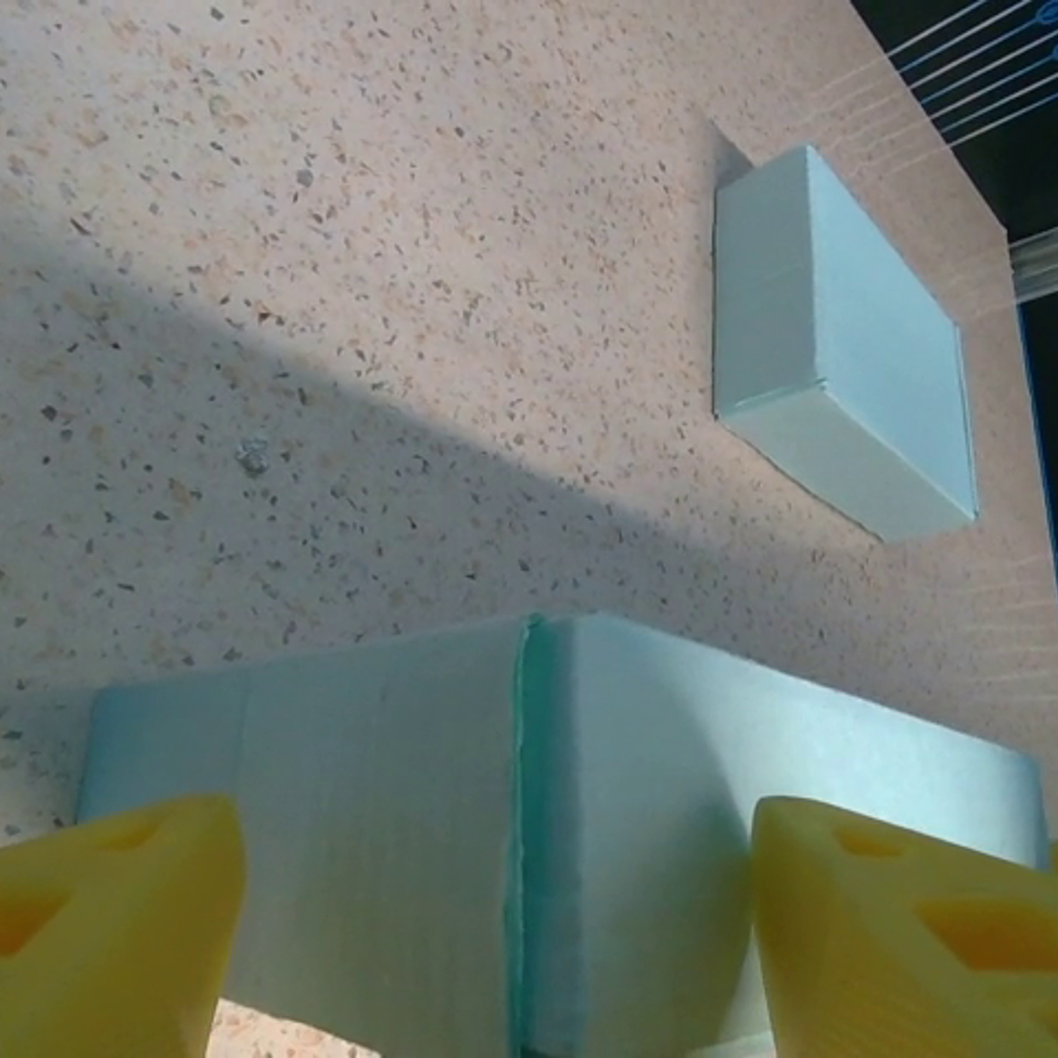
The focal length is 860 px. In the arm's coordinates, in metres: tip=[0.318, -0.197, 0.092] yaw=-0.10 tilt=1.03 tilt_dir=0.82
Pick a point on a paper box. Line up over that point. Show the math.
Paper box: at (838, 364)
Where the gripper would land: (489, 843)
Gap right in the image ≈ 0.210 m
Gap up in the image ≈ 0.145 m
Image right, in the arm's axes = (cos(yaw), sin(yaw)) = (cos(-0.10), sin(-0.10)) = (0.995, -0.100)
Image up, in the arm's axes = (-sin(yaw), cos(yaw)) = (0.100, 0.995)
Move = gap right × image right + gap up × image up = 0.210 × (0.995, -0.100) + 0.145 × (0.100, 0.995) = (0.223, 0.123) m
Goal = tip + move = (0.318, -0.197) + (0.223, 0.123) = (0.541, -0.074) m
Distance to move = √(0.223² + 0.123²) = 0.255 m
Lined up before moving (within 0.02 m)? 0.255 ≥ 0.02, so no
